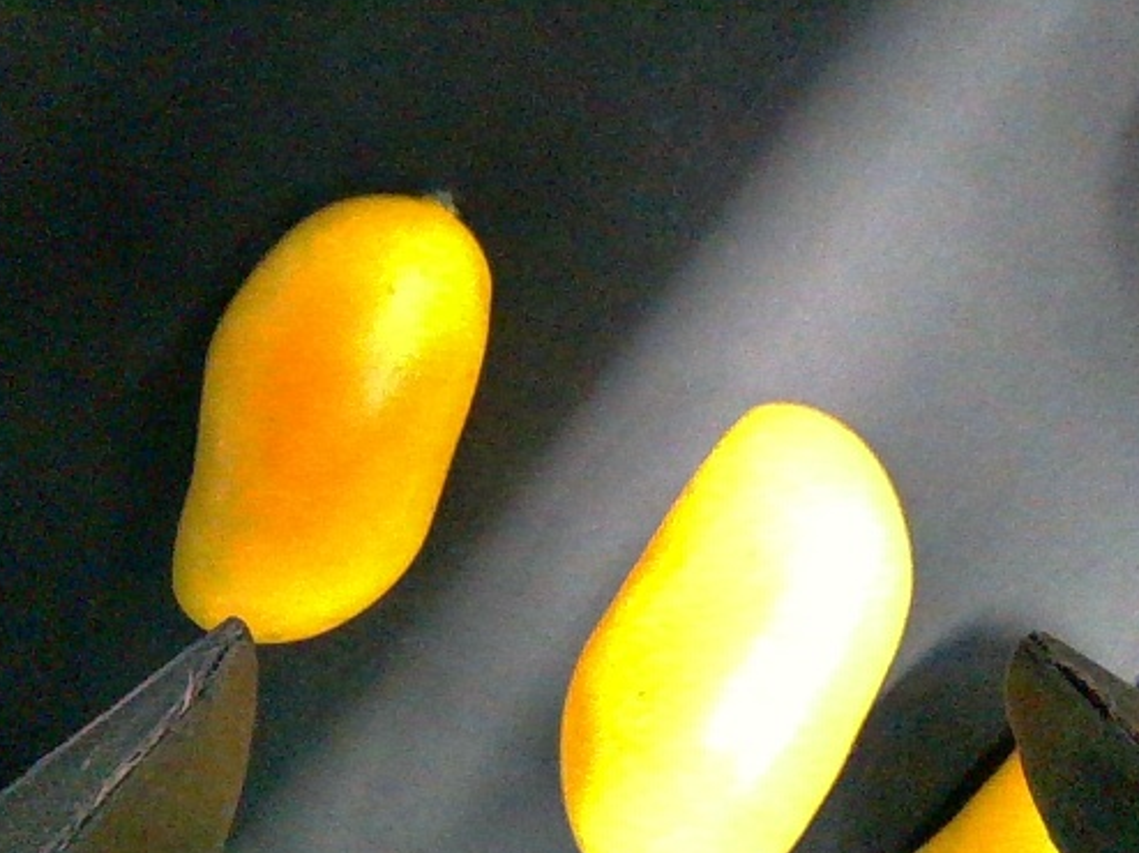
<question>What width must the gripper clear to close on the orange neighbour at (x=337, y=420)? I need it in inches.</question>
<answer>2.4</answer>
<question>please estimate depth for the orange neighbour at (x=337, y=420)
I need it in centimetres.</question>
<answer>20.5</answer>
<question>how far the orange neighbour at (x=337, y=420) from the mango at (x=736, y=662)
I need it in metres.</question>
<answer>0.100</answer>
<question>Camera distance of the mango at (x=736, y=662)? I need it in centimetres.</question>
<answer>18.6</answer>
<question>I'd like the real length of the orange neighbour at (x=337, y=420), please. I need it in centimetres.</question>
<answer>11.0</answer>
